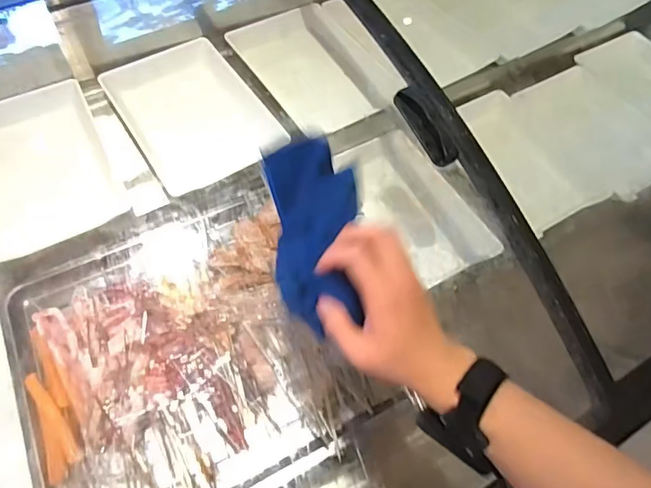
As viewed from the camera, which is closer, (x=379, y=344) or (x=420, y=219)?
(x=379, y=344)

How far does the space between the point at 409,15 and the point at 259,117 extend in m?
0.465

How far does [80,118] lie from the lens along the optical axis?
736mm

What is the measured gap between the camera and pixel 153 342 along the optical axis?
1.968 feet

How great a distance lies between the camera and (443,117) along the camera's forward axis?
2.081 ft

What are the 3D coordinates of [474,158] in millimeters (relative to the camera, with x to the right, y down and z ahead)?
(193, -112, 631)

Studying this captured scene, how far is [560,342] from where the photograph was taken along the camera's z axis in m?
0.630

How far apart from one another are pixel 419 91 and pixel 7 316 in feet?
2.084

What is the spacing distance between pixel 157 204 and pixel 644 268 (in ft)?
6.012

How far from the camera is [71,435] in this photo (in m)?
0.576

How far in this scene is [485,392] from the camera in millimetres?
387

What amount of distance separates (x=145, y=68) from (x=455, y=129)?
514mm

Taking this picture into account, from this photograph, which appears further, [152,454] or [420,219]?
[420,219]

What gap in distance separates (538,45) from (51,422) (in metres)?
1.088

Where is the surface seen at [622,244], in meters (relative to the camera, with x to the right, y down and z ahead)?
(1.078, -0.003, 1.814)

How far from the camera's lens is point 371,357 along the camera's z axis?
0.391 m

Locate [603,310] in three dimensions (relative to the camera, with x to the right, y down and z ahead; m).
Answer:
(1.153, 0.271, 2.090)

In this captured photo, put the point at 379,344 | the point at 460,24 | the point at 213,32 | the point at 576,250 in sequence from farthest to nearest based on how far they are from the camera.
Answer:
the point at 576,250, the point at 460,24, the point at 213,32, the point at 379,344

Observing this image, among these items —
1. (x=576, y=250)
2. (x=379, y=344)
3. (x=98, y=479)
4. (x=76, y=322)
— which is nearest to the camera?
(x=379, y=344)

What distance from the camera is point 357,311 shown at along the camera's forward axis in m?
0.404

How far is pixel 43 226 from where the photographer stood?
2.120 ft

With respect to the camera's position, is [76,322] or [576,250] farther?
[576,250]

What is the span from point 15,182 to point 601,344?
7.523 ft
